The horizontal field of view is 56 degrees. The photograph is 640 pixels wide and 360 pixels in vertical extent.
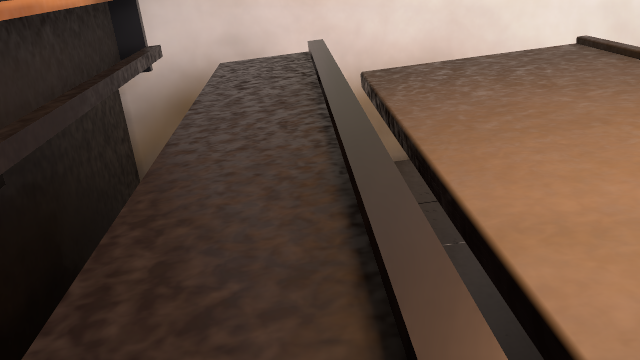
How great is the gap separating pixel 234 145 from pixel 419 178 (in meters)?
2.768

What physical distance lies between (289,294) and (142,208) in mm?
508

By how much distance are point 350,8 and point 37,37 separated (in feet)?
8.207

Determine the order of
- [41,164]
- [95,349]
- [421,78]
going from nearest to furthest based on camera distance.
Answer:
1. [95,349]
2. [421,78]
3. [41,164]

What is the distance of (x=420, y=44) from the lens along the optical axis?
14.186ft

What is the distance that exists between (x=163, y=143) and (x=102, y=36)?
1641 millimetres

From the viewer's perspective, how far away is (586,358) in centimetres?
80.6

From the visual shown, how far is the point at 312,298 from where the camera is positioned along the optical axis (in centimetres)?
80.1

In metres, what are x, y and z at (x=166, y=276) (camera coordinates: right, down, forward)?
(-0.231, 0.145, 0.914)

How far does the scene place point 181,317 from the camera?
797 mm

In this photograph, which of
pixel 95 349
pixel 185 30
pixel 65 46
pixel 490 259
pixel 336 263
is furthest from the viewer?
pixel 185 30

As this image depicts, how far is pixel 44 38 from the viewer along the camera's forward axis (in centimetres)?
219.1

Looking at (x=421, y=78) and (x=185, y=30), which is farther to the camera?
(x=185, y=30)

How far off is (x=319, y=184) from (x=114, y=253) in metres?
0.411

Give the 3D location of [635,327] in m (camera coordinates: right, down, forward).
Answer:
(0.443, 0.207, 0.854)

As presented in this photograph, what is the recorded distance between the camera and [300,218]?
1.062 metres

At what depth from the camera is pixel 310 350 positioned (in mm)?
694

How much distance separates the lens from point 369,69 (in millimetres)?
4361

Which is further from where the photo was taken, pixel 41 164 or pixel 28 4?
pixel 41 164

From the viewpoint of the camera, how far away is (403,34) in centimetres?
429.4

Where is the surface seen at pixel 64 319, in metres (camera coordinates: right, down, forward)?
(-0.348, 0.190, 0.830)

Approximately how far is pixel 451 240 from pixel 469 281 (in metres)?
0.443

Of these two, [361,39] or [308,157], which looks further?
[361,39]
